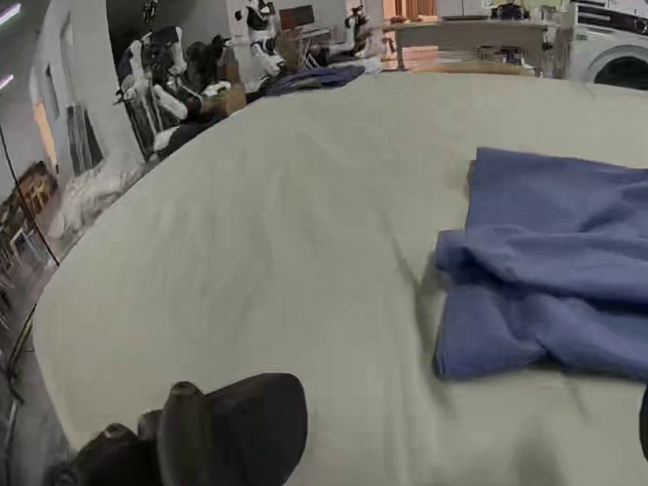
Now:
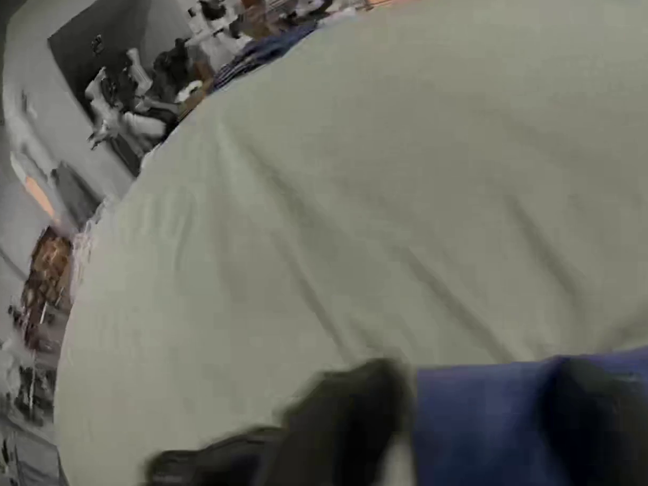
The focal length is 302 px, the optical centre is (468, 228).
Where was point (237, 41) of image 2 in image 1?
[270, 57]
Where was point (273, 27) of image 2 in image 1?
[303, 56]
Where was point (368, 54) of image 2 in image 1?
[420, 108]
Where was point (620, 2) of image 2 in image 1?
[586, 103]
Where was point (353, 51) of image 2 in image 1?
[408, 103]
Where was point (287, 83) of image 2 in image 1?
[360, 111]
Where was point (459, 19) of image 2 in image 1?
[479, 99]
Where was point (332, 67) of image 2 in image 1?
[395, 110]
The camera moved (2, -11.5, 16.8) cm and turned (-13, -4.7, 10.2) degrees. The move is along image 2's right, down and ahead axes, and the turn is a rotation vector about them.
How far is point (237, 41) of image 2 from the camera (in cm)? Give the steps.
Match in image 1: (270, 57)
Lens distortion: too large to triangulate
Depth ~ 209.5 cm
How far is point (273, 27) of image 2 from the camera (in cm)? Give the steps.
Match in image 1: (303, 56)
Lens distortion: too large to triangulate
Depth ~ 274.7 cm
